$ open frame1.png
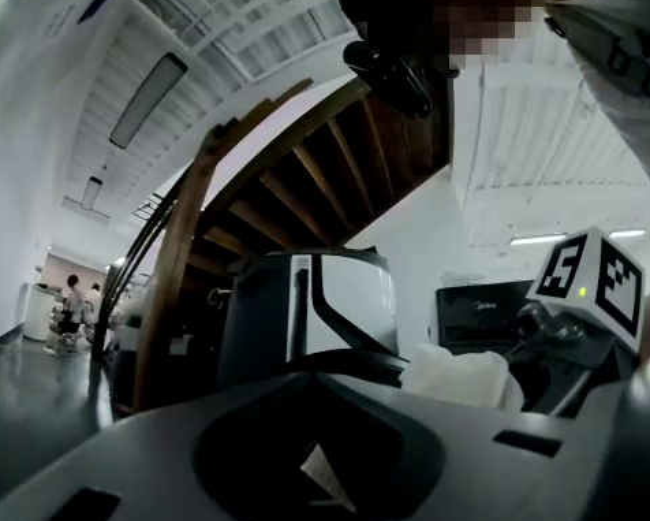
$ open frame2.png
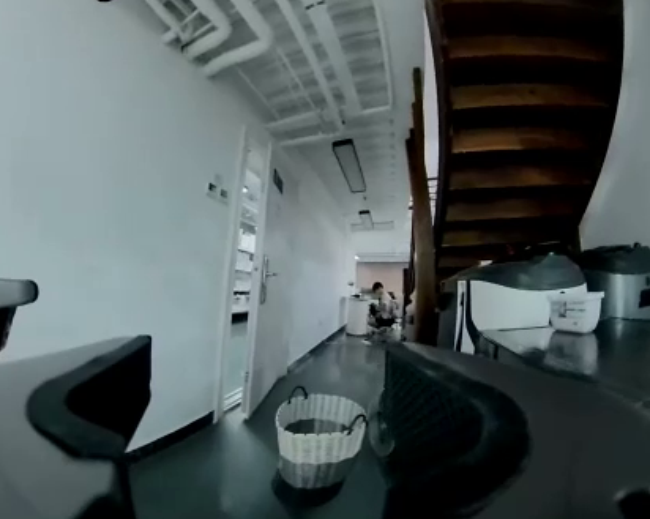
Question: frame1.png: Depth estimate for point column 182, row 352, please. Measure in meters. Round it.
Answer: About 1.2 metres from the camera.

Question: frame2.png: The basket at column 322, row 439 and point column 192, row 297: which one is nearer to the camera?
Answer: That's the basket at column 322, row 439.

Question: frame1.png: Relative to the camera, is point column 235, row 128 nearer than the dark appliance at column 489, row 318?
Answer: no

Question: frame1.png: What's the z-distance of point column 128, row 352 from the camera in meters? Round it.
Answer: Depth: 0.9 metres.

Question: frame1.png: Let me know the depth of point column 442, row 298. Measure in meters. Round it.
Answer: Roughly 0.4 metres from the viewpoint.

